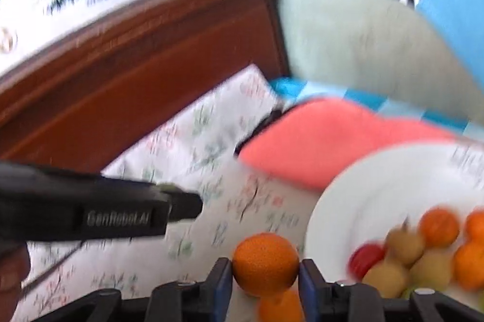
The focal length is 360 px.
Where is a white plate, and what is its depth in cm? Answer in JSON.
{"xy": [393, 185], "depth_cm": 28.9}
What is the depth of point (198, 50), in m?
0.417
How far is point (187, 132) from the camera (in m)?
0.410
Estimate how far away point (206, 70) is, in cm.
43.8
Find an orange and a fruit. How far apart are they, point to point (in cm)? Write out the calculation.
Orange: at (266, 262), depth ≈ 13.6 cm
Fruit: at (439, 224), depth ≈ 22.8 cm
Offset in the image plane ≈ 12.0 cm
Depth offset = 22.8 − 13.6 = 9.2 cm
Total distance = √(offset in the image plane² + depth offset²) = √(12.0² + 9.2²) = 15.1 cm
